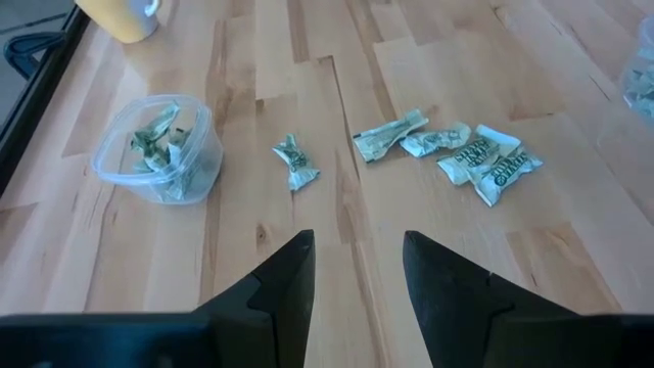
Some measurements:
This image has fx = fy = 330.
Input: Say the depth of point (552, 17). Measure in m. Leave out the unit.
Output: 0.326
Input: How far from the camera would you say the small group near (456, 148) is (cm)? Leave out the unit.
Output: 25.9
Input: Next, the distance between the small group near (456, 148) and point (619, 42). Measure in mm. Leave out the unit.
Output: 192
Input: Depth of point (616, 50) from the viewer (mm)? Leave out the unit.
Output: 290
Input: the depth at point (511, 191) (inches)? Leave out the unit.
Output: 9.4
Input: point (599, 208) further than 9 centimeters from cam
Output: yes
